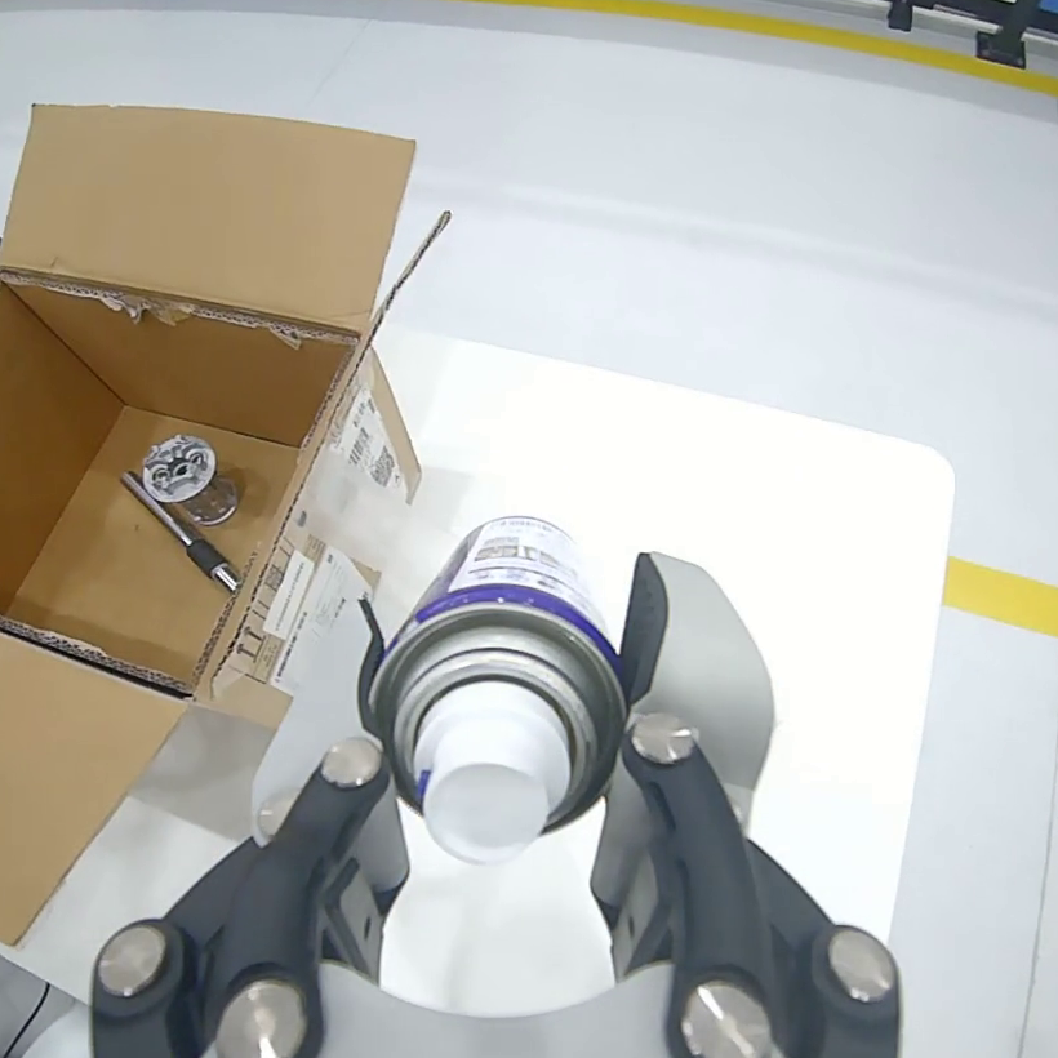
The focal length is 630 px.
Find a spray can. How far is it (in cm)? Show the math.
Pixel: (498, 706)
Endpoints: (381, 733), (612, 648)
Span in the image = √((612 − 381)² + (733 − 648)²) = 246 px
True span ≈ 3.8 cm
Depth = focal length × true span / span in the image = 630 × 3.8 / 246 = 9.7 cm
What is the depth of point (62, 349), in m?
0.492
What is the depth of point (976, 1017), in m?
0.847
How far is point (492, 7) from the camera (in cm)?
178.8
